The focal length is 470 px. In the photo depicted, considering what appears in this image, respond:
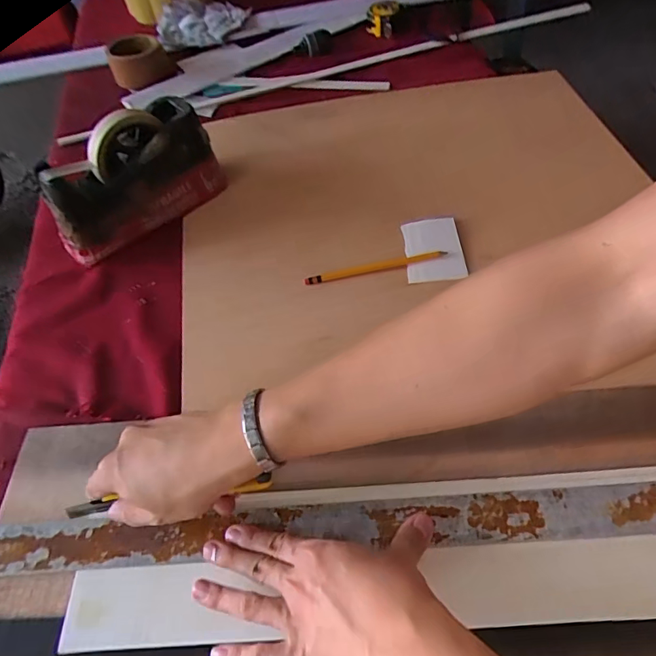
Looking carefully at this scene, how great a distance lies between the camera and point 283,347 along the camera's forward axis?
48.9cm

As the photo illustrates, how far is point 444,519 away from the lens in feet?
1.195

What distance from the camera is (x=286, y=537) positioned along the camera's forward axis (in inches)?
13.44

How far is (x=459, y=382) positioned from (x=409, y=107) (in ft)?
1.944

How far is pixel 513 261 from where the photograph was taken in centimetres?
25.4

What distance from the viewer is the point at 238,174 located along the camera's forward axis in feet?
2.057

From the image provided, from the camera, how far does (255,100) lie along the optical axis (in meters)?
0.749

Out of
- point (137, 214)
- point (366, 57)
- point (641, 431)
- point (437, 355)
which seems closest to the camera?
point (437, 355)

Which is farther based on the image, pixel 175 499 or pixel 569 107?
pixel 569 107

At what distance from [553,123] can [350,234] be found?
1.601ft

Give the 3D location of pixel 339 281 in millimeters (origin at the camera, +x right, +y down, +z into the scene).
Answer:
(13, -51, 519)

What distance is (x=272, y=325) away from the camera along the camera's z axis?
50.4cm

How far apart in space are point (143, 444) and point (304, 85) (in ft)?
2.131

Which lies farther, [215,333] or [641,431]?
[215,333]

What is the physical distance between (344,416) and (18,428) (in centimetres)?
35.1

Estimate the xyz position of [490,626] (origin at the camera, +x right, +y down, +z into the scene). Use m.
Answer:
(0.112, 0.206, 0.328)

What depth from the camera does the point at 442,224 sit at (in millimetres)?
546

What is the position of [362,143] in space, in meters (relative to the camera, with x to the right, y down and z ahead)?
(0.049, -0.261, 0.672)

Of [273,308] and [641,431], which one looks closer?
[641,431]

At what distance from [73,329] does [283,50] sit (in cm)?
59.2

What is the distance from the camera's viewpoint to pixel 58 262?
0.571 meters

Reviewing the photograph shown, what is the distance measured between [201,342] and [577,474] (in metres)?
0.369

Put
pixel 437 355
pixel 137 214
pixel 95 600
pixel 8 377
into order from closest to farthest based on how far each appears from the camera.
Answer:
1. pixel 437 355
2. pixel 95 600
3. pixel 8 377
4. pixel 137 214
